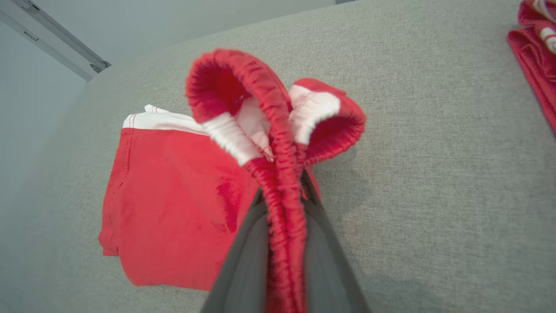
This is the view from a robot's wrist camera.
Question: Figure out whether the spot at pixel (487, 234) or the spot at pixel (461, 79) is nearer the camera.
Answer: The spot at pixel (487, 234).

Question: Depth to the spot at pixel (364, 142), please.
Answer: Approximately 17.0 cm.

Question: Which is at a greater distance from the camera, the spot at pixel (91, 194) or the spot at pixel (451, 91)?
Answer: The spot at pixel (91, 194).

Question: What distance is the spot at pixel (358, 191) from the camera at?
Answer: Approximately 15.6 cm.

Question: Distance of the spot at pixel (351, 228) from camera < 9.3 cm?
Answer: Nope.

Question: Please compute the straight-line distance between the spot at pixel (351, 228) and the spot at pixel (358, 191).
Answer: Approximately 2.7 cm.

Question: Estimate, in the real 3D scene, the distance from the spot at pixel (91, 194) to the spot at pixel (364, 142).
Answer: Approximately 33.4 cm.

